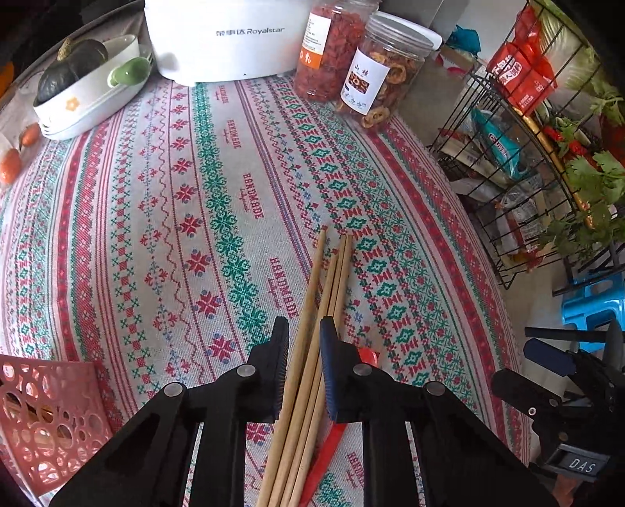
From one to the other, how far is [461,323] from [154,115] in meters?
0.351

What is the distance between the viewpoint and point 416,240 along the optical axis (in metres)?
0.180

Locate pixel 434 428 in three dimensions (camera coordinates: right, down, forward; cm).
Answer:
(3.8, 4.9, 5.1)

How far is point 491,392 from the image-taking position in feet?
0.464

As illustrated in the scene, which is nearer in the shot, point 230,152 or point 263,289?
point 263,289

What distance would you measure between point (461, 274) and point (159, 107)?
0.342 metres

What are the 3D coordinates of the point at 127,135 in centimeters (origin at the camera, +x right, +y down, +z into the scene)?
(-17.8, -12.8, 16.5)

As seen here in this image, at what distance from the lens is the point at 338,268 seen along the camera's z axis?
0.519ft

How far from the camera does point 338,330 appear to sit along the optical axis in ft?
0.475

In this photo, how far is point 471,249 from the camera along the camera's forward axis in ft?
0.608

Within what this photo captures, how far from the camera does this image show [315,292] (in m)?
0.151

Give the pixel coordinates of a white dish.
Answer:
(86, 93)

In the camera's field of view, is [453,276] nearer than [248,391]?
No

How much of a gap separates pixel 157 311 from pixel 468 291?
239 millimetres

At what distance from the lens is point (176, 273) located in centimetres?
14.1

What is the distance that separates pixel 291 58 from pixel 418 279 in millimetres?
261

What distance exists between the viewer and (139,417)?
0.049 m

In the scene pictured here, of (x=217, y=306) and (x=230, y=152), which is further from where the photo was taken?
(x=230, y=152)
